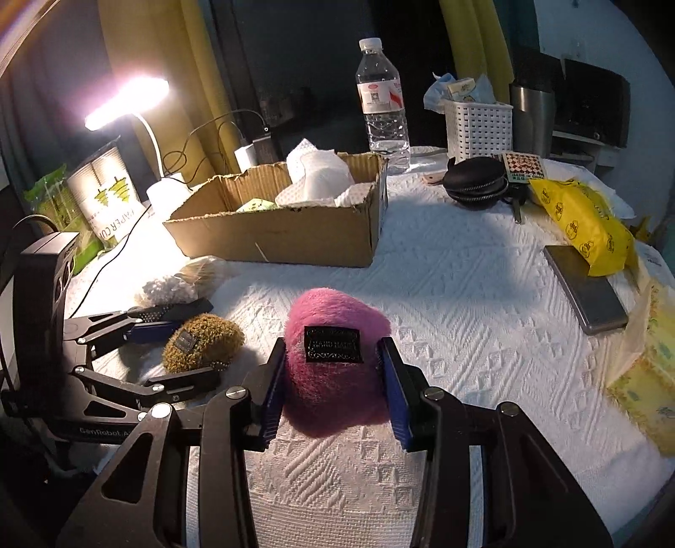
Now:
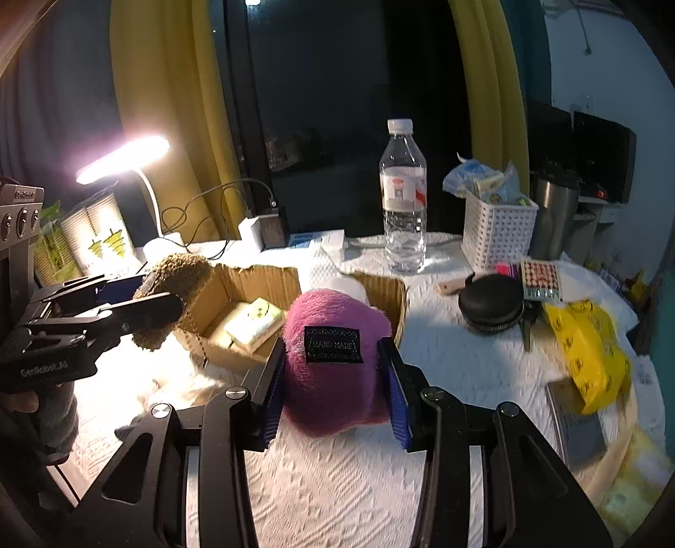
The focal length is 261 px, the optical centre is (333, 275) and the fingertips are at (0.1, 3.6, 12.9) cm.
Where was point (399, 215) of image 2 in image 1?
[379, 117]
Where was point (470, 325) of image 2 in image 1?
[457, 201]
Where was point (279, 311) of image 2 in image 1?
[271, 203]
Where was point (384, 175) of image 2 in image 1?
[361, 83]
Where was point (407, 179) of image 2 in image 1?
[381, 84]
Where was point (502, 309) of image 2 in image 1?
[484, 178]
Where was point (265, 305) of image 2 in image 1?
[258, 201]
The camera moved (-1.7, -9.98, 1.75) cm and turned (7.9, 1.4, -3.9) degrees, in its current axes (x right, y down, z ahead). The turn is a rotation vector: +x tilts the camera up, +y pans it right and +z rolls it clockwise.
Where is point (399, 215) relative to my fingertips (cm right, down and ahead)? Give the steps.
Match in image 1: (379, 117)
Lens distortion: too large to triangulate
Depth by eye ≈ 33.5 cm
Right of the camera ≈ 8.9 cm
Down from the camera ≈ -8.1 cm
From the fingertips = (right, down, depth) − fingertips = (8.9, -8.1, 33.5) − (0.1, 3.6, 12.9) = (8.8, -11.7, 20.6) cm
Between the fingers? no
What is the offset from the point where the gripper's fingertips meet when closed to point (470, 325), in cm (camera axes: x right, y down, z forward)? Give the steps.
Match in image 1: (457, 201)
Lens distortion: too large to triangulate
Depth by eye ≈ 27.3 cm
Right of the camera ≈ 16.2 cm
Down from the camera ≈ 5.9 cm
From the fingertips = (right, down, depth) − fingertips = (16.2, 5.9, 27.3) − (0.1, 3.6, 12.9) = (16.1, 2.3, 14.4) cm
Between the fingers? no
